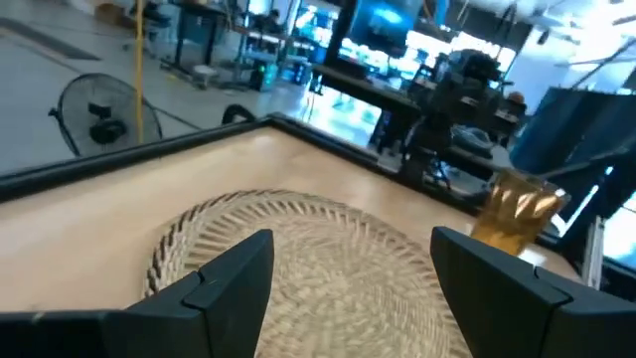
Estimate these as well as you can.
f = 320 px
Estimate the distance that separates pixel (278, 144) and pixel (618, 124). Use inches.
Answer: 178.9 inches.
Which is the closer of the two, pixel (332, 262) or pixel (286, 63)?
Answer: Pixel (332, 262).
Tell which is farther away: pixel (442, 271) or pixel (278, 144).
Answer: Pixel (278, 144).
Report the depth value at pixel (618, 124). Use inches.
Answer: 141.5 inches.
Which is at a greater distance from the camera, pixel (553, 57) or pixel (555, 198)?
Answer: Pixel (553, 57).
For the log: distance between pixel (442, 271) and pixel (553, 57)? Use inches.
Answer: 228.2 inches.
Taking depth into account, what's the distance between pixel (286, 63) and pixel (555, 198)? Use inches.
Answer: 207.5 inches.
